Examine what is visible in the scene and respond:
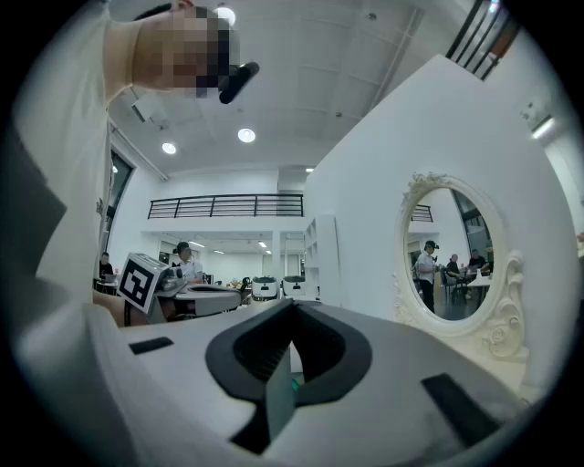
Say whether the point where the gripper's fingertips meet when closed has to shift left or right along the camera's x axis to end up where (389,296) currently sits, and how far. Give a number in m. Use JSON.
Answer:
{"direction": "right", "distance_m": 0.624}

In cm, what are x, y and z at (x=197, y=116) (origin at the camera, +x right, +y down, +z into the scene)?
(-305.1, -370.1, 316.1)

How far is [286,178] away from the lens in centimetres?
503.4

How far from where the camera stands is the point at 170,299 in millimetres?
156

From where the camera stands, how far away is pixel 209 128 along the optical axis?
3.594m

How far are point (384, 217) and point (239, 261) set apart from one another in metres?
6.111

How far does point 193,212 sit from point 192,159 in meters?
2.287

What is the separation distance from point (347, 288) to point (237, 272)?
5.511 meters

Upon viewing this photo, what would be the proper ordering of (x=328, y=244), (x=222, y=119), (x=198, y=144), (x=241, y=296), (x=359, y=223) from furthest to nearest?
(x=198, y=144) > (x=222, y=119) > (x=328, y=244) > (x=359, y=223) > (x=241, y=296)

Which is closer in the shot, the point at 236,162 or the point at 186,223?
the point at 186,223

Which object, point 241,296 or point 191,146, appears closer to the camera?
point 241,296

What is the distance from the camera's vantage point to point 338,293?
146.0cm

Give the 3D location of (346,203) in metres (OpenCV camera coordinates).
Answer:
(0.574, -0.283, 1.388)

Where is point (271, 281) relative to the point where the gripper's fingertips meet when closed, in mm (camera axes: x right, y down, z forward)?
(-438, 1055, 2774)

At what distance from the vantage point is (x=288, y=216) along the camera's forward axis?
416.5 centimetres

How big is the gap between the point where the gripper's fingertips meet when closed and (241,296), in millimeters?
149

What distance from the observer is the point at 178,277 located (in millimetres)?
203

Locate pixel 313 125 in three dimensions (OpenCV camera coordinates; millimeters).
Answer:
(709, -3470, 3878)

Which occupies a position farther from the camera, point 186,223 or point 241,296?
point 186,223

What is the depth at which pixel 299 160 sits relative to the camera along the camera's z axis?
478.8 cm

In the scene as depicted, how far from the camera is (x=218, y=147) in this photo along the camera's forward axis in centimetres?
426.1

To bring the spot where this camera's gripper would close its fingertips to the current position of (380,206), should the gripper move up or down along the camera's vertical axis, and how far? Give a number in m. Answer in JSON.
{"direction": "up", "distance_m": 0.219}

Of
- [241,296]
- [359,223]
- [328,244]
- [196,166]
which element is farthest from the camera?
[196,166]

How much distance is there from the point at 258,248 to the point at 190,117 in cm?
552.0

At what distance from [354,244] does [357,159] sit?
0.797 meters

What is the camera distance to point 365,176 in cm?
101.6

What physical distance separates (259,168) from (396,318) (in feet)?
17.909
